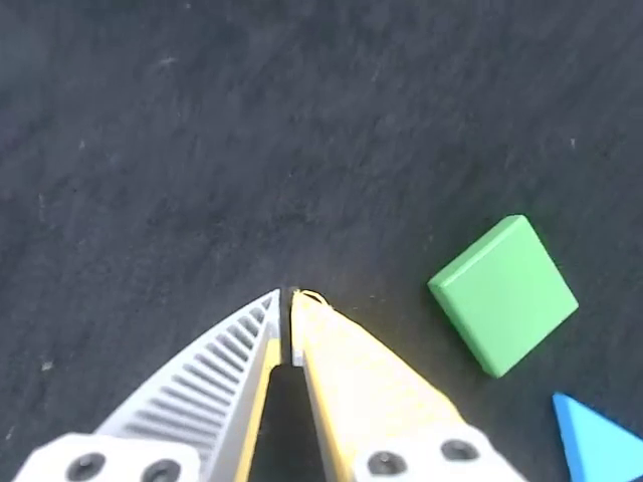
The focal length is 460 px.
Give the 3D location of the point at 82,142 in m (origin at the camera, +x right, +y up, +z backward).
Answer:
(-0.059, 0.024, -0.118)

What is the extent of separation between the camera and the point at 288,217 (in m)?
0.129

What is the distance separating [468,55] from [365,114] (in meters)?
0.039

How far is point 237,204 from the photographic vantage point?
12.6 cm

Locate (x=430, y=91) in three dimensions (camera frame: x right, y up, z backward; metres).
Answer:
(0.036, 0.043, -0.138)

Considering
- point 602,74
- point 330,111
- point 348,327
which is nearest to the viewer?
point 348,327

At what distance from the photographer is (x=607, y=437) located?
0.147 meters

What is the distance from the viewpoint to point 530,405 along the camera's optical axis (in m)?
0.146

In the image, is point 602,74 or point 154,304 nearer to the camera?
point 154,304

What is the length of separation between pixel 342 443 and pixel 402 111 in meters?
0.095

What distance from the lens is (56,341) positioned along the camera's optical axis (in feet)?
0.383

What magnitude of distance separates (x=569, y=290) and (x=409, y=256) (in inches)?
1.98

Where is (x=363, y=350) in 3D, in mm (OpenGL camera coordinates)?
(12, -26, -103)

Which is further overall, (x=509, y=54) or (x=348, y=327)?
(x=509, y=54)

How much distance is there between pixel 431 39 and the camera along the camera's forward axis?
0.453 ft

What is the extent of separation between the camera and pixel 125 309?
12.0 cm

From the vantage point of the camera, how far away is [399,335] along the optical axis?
136mm

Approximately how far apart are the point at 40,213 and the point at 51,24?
0.048m

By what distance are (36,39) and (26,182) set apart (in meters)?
0.036

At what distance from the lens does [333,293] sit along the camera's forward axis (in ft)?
0.432

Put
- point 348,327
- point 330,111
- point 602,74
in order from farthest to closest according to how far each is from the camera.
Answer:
point 602,74 > point 330,111 > point 348,327

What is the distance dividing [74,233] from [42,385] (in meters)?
0.039
